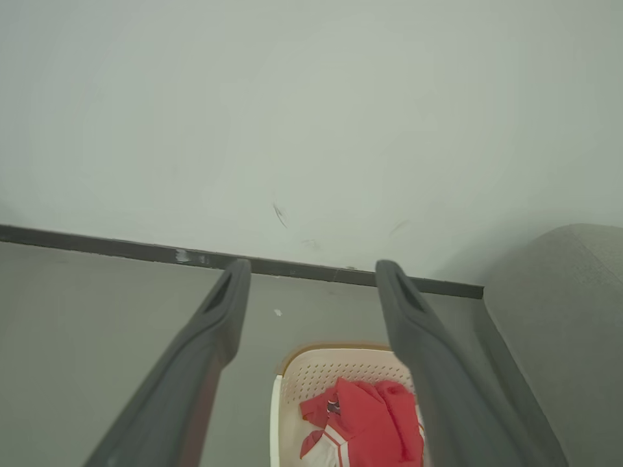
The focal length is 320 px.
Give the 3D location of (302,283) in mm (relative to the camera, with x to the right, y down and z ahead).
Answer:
(-20, 120, 763)

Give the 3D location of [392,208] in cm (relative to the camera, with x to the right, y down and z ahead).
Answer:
(16.9, -5.2, 66.0)

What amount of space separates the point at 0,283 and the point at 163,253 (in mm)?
293

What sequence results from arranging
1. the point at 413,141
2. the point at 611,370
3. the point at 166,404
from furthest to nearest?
the point at 413,141 → the point at 611,370 → the point at 166,404

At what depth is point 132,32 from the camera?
44.9 cm

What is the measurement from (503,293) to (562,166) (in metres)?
0.276

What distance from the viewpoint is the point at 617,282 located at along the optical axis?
442mm

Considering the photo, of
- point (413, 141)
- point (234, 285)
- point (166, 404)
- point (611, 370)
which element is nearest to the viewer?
point (166, 404)

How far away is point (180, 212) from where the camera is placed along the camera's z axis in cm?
66.0

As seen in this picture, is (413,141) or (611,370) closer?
(611,370)

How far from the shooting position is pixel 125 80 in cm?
49.2

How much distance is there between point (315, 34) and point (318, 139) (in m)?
0.164

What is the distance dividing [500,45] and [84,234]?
2.846ft

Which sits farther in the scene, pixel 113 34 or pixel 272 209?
pixel 272 209

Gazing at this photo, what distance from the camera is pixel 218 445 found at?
0.474 m

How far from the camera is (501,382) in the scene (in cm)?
63.3

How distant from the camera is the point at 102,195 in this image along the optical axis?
631 millimetres

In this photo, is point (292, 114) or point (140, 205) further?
point (140, 205)

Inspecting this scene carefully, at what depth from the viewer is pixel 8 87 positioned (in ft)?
1.618

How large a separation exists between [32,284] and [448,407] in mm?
786

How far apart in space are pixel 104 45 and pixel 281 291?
1.804 feet

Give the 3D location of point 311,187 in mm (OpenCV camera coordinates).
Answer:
(0, -91, 624)

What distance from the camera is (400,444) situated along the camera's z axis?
42.5 centimetres
